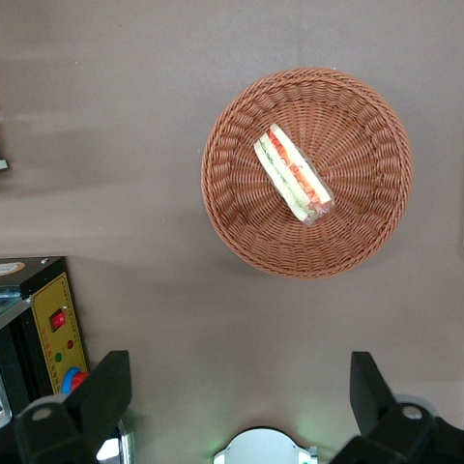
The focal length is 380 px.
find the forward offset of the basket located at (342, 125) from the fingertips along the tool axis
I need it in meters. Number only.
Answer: 0.403
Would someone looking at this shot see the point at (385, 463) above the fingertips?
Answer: Nope.
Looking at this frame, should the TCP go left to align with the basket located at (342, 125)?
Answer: Nope.
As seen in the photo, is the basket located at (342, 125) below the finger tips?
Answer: Nope.
